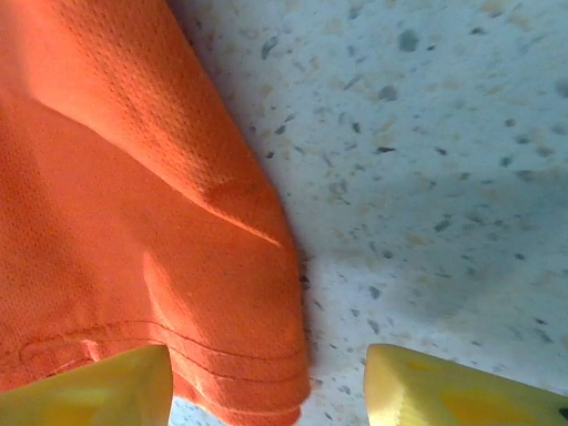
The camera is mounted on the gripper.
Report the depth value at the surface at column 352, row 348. Roughly 0.116 metres.
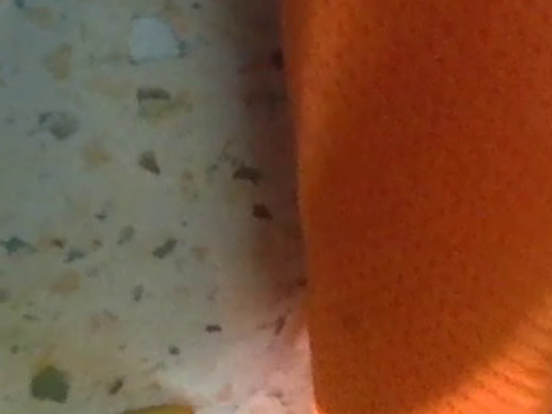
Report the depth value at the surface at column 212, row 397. Roughly 0.095 metres.
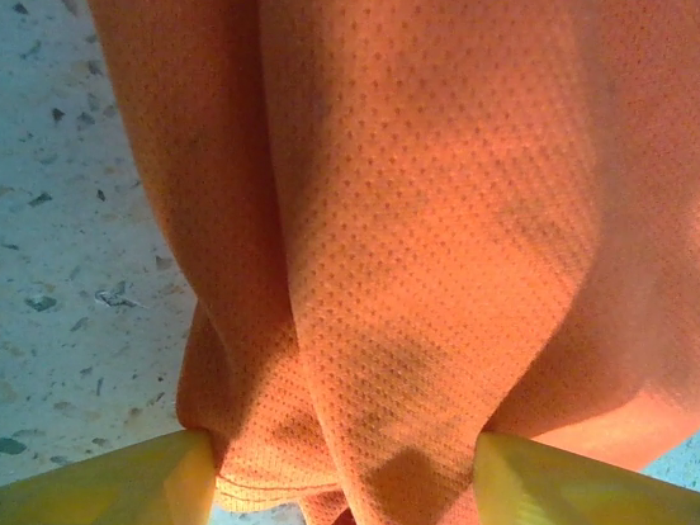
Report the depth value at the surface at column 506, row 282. Roughly 0.080 metres.
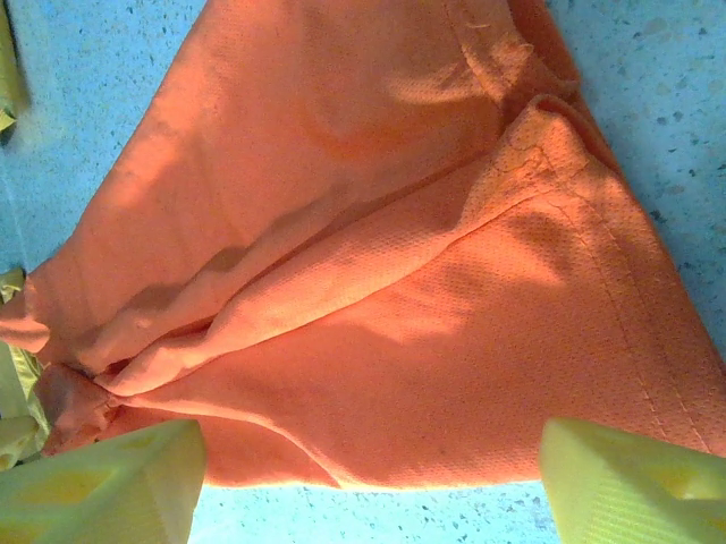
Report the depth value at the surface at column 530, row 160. Roughly 0.108 metres.
